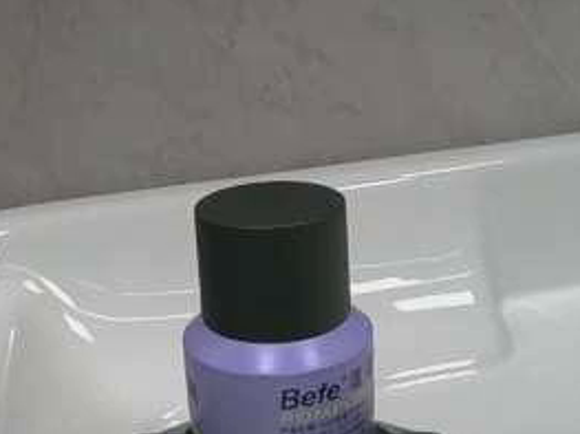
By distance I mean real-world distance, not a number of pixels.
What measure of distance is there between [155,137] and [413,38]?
0.358 ft

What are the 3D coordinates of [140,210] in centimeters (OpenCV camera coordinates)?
(-5.8, -0.3, 30.3)

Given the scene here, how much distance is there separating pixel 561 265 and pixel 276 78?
0.144m

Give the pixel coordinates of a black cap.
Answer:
(272, 263)

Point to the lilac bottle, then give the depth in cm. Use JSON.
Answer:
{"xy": [281, 386], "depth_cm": 15.9}

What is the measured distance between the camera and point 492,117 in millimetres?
343

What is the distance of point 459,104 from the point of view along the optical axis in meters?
0.336

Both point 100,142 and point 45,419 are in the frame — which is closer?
point 45,419

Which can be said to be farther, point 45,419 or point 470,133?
point 470,133

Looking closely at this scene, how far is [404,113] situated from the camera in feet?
1.084

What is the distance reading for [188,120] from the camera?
305 millimetres

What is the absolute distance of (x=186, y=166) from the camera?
31.1cm

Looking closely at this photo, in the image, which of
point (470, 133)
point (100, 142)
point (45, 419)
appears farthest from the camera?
point (470, 133)

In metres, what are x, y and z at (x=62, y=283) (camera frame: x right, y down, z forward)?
(-0.085, 0.025, 0.290)

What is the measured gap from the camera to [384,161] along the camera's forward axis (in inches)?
13.06

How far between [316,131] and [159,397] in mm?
121

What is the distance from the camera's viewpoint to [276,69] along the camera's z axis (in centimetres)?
30.8

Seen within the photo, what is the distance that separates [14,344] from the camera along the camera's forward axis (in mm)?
275
